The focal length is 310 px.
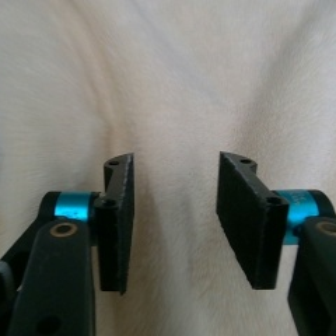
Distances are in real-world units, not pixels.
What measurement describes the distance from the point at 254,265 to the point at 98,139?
0.291ft

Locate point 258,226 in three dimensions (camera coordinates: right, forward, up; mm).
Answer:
(23, 79, -15)

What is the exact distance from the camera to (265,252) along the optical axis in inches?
3.10

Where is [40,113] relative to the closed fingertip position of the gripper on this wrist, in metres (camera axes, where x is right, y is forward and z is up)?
(-0.061, 0.027, 0.032)

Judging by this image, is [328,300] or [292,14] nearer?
[328,300]

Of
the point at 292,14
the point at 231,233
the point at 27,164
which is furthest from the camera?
the point at 292,14

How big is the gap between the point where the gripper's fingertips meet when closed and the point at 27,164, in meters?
0.064

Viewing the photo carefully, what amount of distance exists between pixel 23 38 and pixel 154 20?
0.077 metres

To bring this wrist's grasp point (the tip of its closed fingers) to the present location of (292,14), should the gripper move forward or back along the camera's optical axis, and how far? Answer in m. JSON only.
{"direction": "forward", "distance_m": 0.074}

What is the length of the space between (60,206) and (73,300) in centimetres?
3.2

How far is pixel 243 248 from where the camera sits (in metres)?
0.089

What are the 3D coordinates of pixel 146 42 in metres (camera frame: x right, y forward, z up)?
(-0.013, 0.178, 0.074)

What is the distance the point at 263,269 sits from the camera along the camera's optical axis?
8.0cm

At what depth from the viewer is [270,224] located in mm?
77

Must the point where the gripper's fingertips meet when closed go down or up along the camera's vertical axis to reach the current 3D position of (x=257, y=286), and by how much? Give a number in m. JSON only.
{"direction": "down", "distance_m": 0.025}

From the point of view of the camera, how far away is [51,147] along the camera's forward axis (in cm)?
13.0

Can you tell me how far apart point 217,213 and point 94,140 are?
0.209 feet

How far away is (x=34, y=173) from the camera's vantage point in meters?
0.127

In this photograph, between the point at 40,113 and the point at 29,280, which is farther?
the point at 40,113

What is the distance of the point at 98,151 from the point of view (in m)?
0.138

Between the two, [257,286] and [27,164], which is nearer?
[257,286]

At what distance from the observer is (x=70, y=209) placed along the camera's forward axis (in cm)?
7.5

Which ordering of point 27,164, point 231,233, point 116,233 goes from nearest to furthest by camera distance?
1. point 116,233
2. point 231,233
3. point 27,164

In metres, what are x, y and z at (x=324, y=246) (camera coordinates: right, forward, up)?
(0.032, 0.066, -0.017)

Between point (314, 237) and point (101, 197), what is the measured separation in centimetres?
5.0

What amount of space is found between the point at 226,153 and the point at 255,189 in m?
0.035

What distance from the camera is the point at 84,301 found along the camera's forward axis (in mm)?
47
